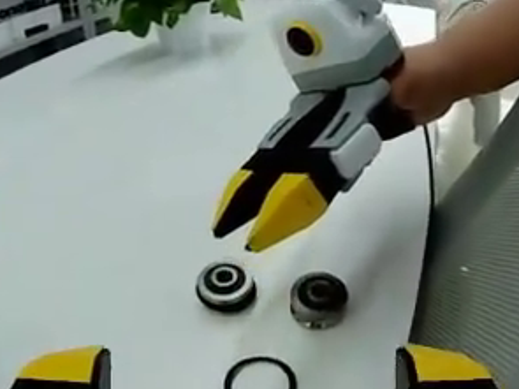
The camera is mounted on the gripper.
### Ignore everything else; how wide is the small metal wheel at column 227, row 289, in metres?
around 0.044 metres

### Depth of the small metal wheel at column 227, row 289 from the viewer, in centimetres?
around 26.0 centimetres

